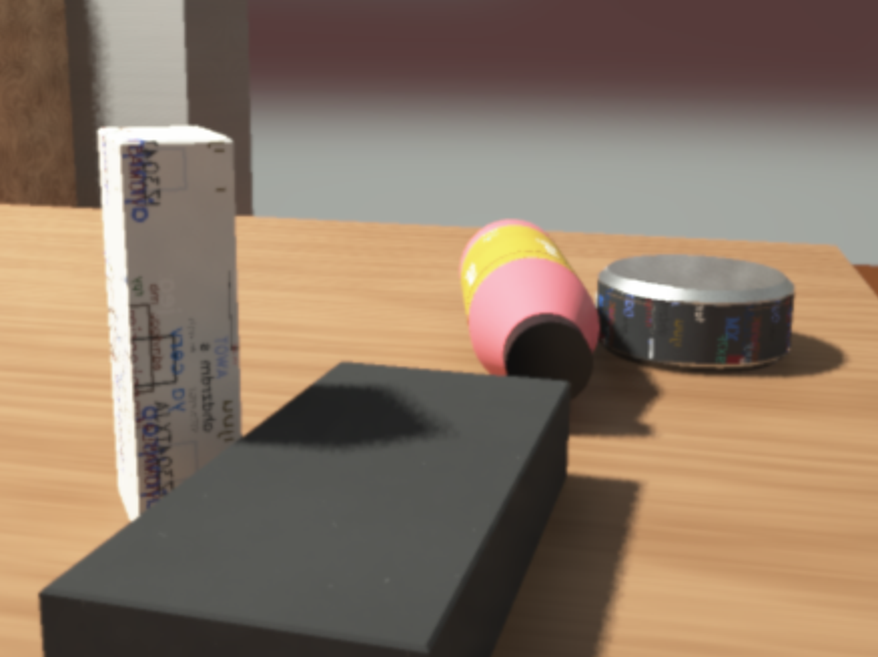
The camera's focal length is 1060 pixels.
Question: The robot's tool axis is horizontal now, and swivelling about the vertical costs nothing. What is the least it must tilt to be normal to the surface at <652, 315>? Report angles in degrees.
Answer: 0 deg.

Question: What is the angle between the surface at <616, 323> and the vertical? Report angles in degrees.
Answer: 0 deg.

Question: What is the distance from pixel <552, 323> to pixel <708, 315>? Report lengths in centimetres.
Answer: 9.8 centimetres.

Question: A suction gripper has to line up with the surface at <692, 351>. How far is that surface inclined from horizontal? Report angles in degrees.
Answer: 90 deg.

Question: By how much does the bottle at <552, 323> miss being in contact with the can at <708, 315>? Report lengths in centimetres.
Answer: 1.0 centimetres.

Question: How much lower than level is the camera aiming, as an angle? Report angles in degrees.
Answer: 15 deg.

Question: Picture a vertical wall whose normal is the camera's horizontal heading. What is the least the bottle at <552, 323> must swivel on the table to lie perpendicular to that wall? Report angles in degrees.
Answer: 1 deg.

